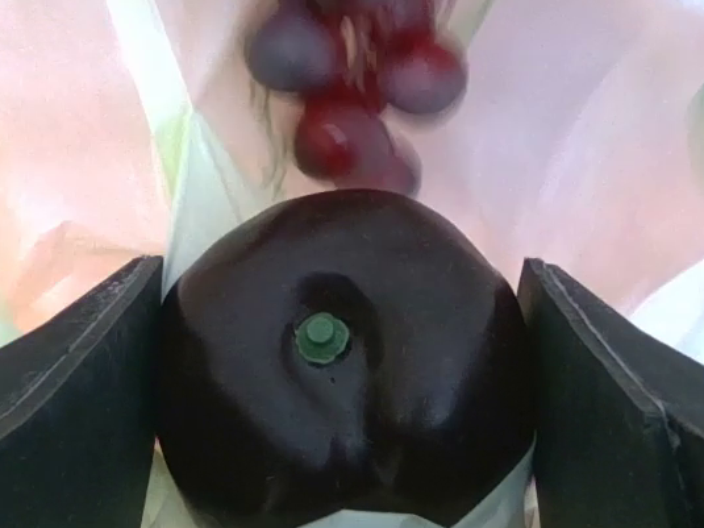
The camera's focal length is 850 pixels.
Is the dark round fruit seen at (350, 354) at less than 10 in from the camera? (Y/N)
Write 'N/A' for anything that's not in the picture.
Y
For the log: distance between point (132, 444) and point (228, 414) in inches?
0.7 in
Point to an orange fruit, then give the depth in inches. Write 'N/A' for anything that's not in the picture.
N/A
